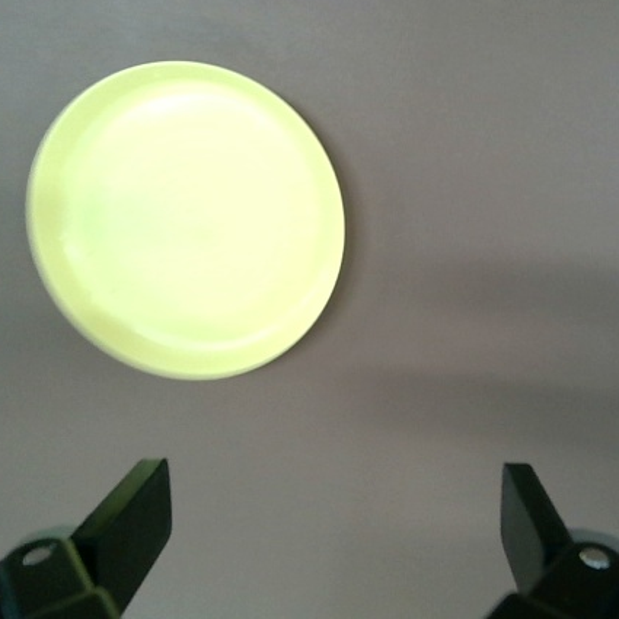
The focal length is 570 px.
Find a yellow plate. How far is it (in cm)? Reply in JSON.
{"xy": [187, 207], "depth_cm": 33.9}
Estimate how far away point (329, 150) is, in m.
0.333
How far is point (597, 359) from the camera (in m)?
0.350
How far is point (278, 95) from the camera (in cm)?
32.8
